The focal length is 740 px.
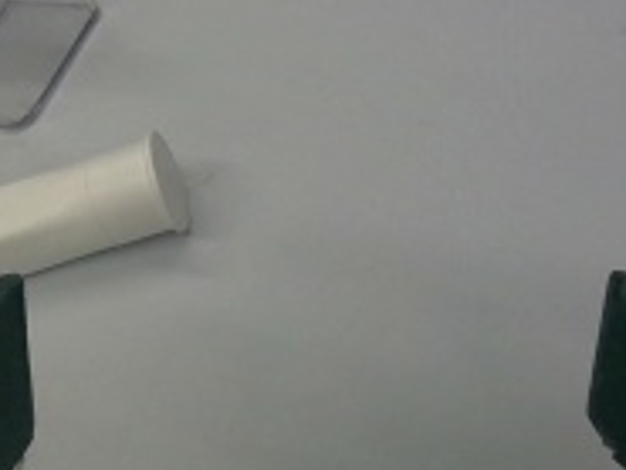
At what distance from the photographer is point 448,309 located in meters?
0.169

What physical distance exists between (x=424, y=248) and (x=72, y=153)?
4.36 inches

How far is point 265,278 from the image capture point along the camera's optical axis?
0.598 feet

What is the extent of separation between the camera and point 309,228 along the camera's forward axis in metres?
0.188

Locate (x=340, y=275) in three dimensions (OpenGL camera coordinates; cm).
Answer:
(0.6, -1.0, -17.9)

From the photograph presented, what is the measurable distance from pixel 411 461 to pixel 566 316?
0.152 feet

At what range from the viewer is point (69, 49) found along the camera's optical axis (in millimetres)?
246

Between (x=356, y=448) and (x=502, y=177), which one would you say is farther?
(x=502, y=177)

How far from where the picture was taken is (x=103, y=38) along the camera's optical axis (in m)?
0.247

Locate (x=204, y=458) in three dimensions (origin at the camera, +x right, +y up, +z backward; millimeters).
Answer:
(-24, -49, -159)

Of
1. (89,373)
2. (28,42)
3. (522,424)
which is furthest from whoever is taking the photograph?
(28,42)

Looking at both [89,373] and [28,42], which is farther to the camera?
[28,42]

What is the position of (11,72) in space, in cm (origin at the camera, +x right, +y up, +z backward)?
(-9.5, 5.1, -22.7)

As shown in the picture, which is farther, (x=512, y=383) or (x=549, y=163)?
(x=549, y=163)

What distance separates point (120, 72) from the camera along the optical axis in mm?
236

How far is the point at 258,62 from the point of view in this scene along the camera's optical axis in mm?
226

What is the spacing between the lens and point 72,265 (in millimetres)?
195

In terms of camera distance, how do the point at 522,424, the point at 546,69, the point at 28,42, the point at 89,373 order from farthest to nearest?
1. the point at 28,42
2. the point at 546,69
3. the point at 89,373
4. the point at 522,424

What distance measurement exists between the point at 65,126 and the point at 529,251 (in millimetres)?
143

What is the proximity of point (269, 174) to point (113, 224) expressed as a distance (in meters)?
0.045

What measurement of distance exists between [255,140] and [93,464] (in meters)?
0.098

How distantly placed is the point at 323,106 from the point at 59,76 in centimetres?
9.4

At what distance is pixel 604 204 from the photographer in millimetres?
177
